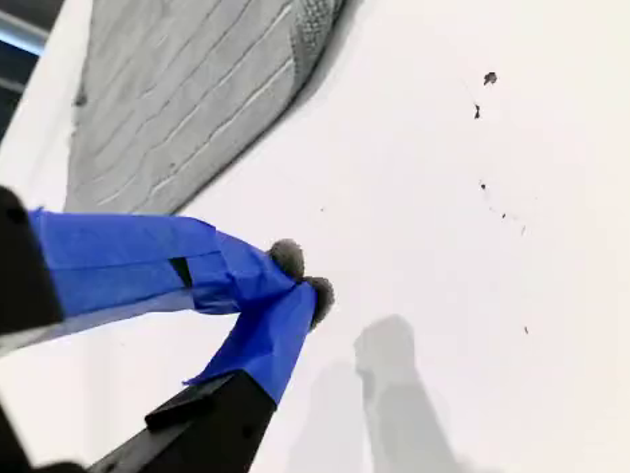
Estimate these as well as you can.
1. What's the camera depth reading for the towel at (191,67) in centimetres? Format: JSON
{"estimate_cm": 31.4}
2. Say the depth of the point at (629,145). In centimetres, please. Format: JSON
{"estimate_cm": 11.5}
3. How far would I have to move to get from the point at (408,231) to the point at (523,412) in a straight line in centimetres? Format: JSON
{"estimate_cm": 5.6}
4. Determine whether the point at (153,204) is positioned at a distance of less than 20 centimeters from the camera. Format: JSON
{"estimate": false}
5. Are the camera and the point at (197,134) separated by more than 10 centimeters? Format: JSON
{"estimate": true}
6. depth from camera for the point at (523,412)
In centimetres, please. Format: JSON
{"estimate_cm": 11.9}
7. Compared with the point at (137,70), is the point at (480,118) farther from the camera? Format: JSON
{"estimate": false}
